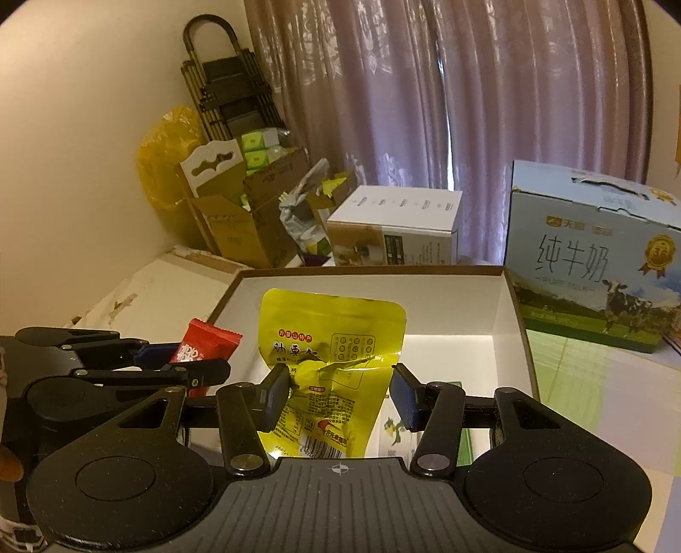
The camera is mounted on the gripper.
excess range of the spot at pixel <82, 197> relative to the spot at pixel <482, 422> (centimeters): 96
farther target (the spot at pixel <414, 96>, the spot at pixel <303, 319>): spot at pixel <414, 96>
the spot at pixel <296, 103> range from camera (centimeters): 152
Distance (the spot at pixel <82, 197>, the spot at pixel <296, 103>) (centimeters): 121
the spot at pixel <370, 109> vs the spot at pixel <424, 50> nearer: spot at pixel <424, 50>
